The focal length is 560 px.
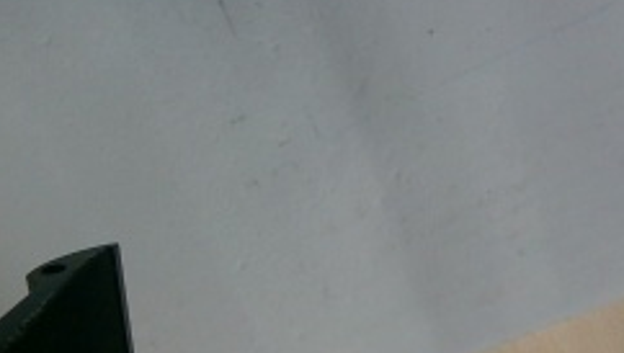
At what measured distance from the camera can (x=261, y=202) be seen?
243 millimetres

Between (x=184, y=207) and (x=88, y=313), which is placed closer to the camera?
(x=88, y=313)

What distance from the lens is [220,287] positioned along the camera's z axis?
253 mm

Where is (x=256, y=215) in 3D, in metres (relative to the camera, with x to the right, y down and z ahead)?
(-0.024, 0.017, 0.245)

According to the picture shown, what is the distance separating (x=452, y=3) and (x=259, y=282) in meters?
0.142

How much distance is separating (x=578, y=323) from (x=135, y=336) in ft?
0.717

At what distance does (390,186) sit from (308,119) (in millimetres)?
45

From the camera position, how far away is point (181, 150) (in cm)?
23.9

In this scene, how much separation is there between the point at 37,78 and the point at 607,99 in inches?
9.17

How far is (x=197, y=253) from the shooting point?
25.0cm

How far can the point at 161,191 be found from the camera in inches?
9.60

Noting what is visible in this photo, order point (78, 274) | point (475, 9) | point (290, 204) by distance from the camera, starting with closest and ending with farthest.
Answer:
1. point (78, 274)
2. point (475, 9)
3. point (290, 204)

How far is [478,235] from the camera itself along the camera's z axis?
0.802ft

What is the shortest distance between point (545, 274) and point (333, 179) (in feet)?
0.348

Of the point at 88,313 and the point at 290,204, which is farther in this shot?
the point at 290,204

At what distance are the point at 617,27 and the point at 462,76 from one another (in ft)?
0.207

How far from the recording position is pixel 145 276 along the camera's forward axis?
253mm

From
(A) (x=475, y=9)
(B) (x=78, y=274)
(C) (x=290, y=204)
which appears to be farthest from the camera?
(C) (x=290, y=204)

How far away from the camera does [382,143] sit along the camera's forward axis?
236 millimetres

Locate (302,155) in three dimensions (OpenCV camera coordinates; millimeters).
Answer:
(-4, -8, 239)

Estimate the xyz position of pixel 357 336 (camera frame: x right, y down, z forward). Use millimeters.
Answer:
(21, 75, 257)

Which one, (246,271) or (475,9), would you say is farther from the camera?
(246,271)

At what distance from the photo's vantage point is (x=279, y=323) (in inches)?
10.10
